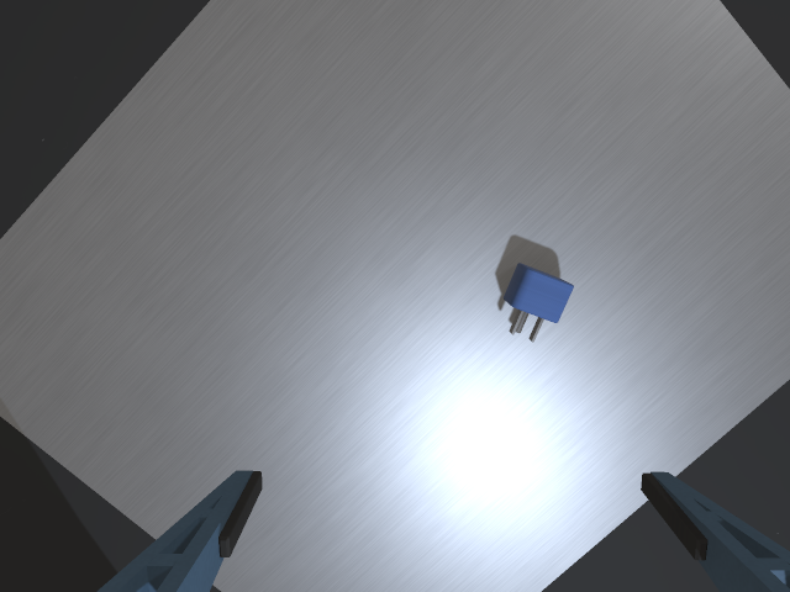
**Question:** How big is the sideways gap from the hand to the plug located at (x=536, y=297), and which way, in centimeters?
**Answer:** right: 6 cm

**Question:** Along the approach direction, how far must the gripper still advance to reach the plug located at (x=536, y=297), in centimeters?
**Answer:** approx. 19 cm

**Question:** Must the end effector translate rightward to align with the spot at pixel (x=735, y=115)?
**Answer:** yes

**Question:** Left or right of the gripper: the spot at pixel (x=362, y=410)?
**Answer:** left

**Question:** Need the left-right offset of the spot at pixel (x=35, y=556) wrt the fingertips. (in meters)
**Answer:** left: 0.25 m

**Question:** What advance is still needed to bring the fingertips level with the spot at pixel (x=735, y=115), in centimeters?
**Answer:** approx. 22 cm

